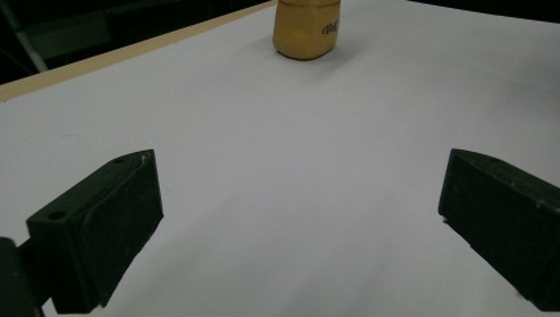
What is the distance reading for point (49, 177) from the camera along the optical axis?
0.682 ft

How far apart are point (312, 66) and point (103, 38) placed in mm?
1453

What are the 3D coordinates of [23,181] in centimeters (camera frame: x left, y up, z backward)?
(18.6, -1.7, -20.5)

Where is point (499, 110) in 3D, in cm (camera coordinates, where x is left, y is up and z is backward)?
(-20.3, 4.5, -26.3)

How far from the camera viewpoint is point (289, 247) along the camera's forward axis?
16.5 cm

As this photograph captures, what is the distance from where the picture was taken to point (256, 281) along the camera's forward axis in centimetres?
15.1

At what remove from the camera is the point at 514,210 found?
7.0 centimetres

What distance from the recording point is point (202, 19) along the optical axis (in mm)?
1146

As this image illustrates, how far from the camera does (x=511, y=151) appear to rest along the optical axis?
0.728 feet

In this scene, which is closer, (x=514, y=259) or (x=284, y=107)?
(x=514, y=259)

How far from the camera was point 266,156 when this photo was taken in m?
0.222

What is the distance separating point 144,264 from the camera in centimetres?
15.8

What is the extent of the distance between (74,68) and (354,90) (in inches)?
14.82

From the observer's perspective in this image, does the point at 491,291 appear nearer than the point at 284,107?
Yes

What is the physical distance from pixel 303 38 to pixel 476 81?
0.628ft

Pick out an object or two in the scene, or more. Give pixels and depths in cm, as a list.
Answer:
- cup (307, 27): 31.8 cm

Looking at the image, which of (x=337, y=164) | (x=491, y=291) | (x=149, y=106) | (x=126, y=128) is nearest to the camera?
(x=491, y=291)

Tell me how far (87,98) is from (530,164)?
1.297 ft
